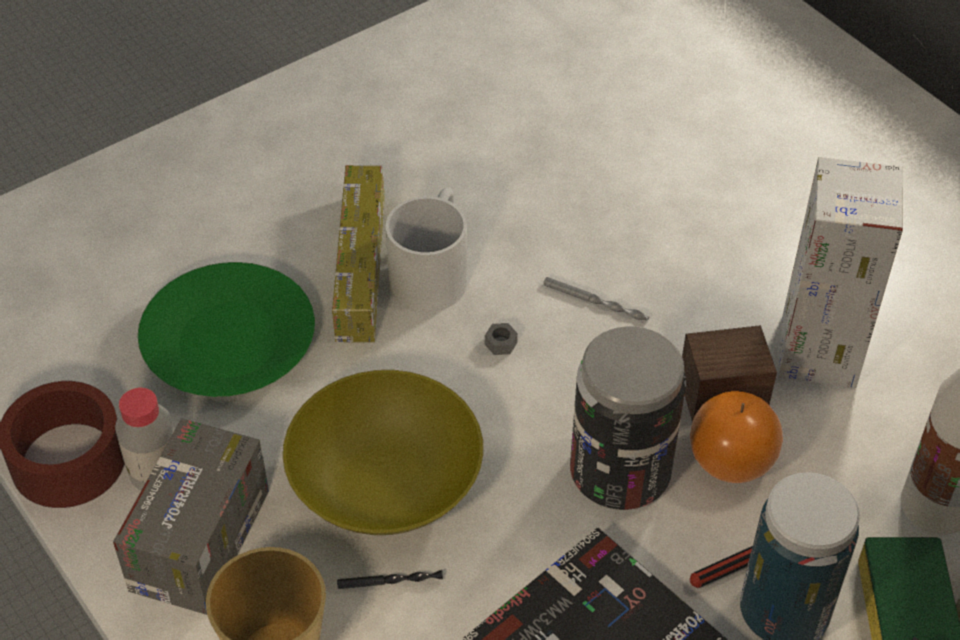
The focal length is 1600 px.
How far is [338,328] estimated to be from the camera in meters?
1.427

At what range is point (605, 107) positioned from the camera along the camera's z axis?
1.647 m

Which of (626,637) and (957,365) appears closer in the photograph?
(626,637)

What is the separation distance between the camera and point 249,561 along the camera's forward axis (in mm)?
1198

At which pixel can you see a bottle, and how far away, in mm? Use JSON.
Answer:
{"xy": [142, 433], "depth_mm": 1283}

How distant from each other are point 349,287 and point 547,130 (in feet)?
1.038

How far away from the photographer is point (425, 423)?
1364 mm

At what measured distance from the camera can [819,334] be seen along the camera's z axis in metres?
1.365

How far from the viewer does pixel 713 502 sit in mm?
1332

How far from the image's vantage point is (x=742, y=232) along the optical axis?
153.3 centimetres

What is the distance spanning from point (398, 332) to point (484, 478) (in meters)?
0.178

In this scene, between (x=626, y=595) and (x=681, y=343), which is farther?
(x=681, y=343)

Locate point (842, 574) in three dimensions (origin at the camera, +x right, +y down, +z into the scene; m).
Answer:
(0.266, 0.187, 1.177)

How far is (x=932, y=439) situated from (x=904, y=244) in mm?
326

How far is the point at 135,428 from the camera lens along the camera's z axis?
1.281 metres

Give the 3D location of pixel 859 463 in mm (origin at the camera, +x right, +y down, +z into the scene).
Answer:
(321, 122, 1358)

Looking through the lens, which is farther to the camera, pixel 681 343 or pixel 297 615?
pixel 681 343

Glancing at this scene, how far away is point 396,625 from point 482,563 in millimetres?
88
